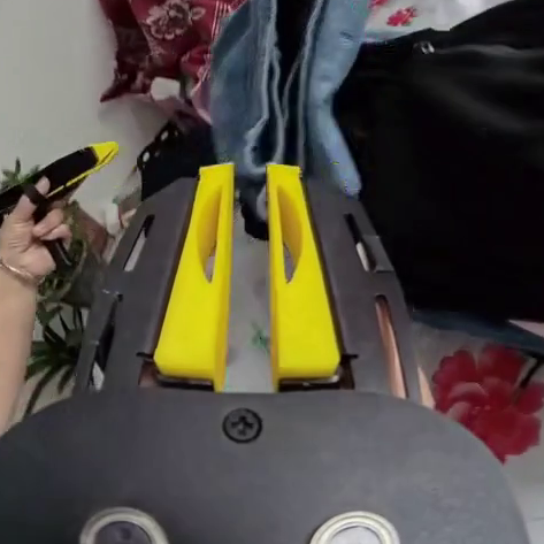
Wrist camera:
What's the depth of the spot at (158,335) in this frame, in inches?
2.8
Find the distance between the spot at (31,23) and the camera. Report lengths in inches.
23.4
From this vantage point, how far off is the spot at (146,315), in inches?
2.8
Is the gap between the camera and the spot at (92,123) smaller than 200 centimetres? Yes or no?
yes
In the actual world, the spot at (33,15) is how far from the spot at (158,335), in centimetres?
114.8
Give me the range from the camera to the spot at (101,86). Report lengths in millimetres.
836
